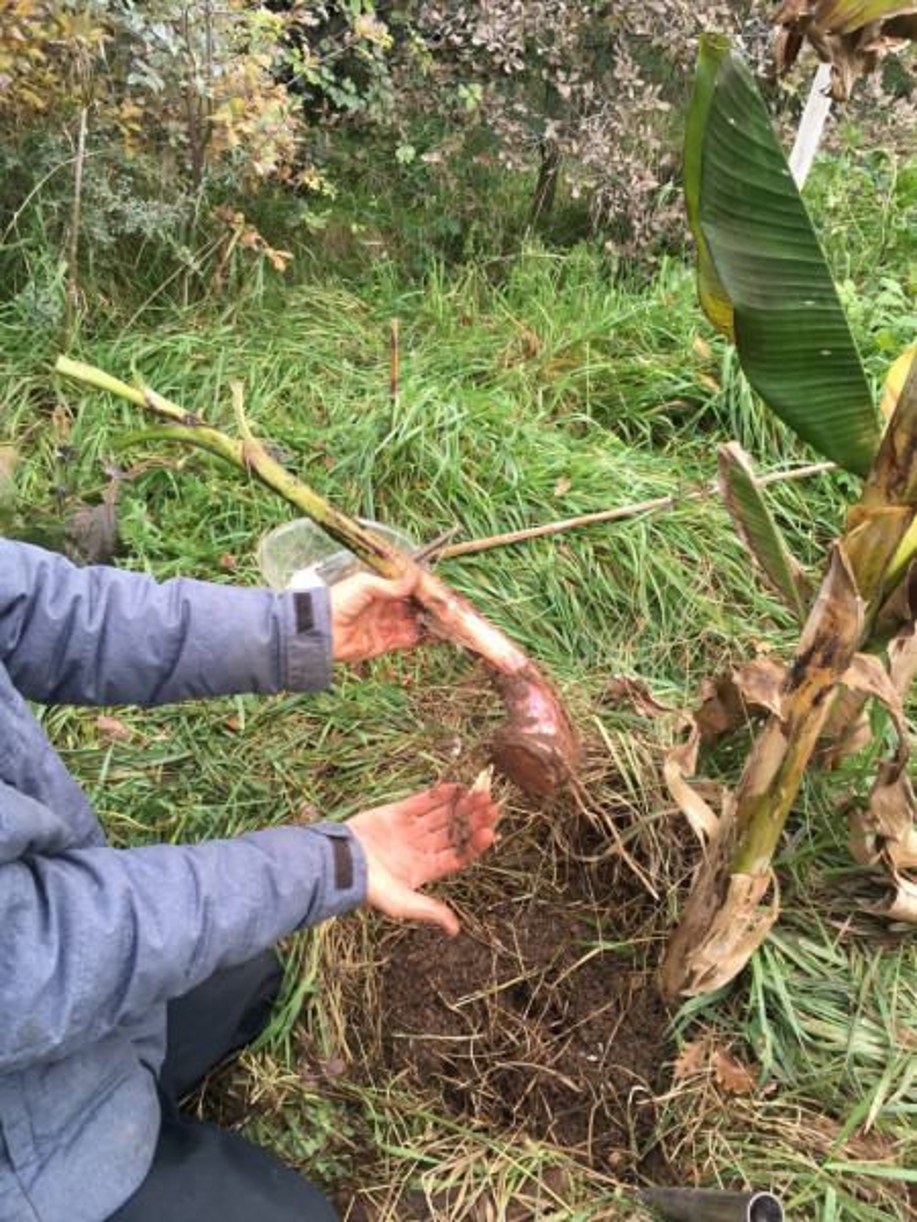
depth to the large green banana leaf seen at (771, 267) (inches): 58.2
